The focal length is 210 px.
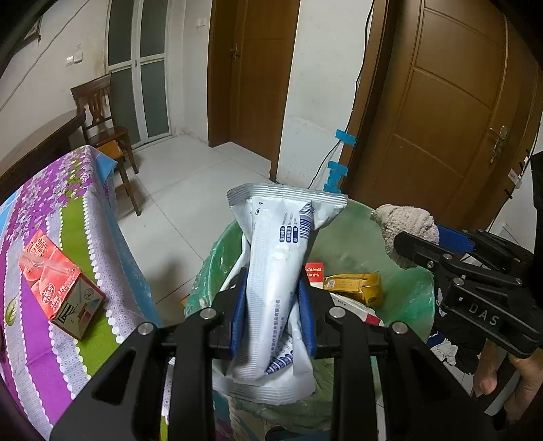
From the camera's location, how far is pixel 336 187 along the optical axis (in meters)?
1.192

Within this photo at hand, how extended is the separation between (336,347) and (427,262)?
0.096m

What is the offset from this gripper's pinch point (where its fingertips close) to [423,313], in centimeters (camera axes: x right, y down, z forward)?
(16.4, 6.3, 3.8)

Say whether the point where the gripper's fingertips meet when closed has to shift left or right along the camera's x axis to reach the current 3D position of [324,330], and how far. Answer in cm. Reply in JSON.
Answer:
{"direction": "right", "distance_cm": 2.0}

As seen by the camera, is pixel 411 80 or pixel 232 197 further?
pixel 411 80

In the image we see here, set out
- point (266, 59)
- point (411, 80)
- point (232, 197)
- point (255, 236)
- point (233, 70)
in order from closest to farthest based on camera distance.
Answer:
1. point (255, 236)
2. point (232, 197)
3. point (411, 80)
4. point (266, 59)
5. point (233, 70)

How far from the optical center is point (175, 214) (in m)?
1.234

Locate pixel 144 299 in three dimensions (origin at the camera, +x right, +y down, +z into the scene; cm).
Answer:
(-15.5, 9.1, 20.4)

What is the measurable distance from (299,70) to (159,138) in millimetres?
1829

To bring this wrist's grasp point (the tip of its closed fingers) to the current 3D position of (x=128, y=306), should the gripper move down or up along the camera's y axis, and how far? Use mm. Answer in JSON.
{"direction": "down", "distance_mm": 33}

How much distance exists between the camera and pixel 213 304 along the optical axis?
3.42 inches

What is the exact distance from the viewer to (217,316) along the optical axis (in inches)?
2.93

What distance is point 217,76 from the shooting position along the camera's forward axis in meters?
1.444

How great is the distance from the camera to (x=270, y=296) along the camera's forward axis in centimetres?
9.5

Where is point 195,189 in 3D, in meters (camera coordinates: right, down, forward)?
(-0.567, -0.258, 1.431)

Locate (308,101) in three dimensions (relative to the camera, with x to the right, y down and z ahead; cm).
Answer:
(20.3, -70.2, 102.9)

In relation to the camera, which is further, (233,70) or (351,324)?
(233,70)

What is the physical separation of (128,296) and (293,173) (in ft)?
4.414

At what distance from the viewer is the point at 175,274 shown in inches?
37.23

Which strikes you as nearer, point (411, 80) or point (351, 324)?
point (351, 324)

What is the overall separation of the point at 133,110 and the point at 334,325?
8.017ft

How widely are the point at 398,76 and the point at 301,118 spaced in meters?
0.654

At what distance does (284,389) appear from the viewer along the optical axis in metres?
0.076

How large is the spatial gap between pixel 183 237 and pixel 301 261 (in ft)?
3.727

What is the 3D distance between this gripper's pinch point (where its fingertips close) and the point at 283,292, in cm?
3.4

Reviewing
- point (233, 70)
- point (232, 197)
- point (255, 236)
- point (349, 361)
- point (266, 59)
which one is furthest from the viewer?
point (233, 70)

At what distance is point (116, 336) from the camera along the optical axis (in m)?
0.105
